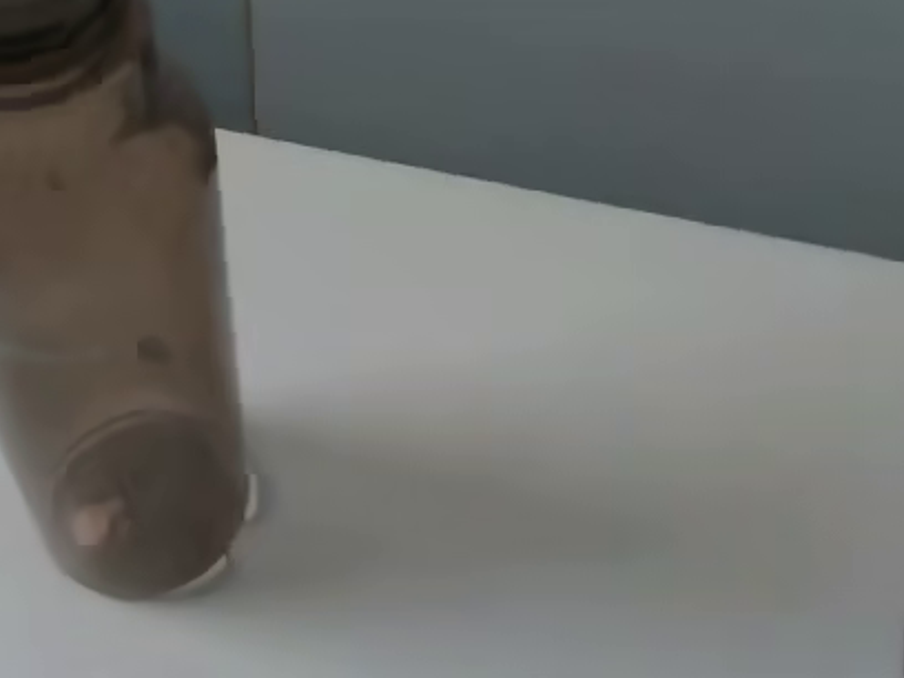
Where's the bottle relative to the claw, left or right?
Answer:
The bottle lies to the gripper's left.
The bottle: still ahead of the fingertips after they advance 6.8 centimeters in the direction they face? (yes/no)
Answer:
Yes
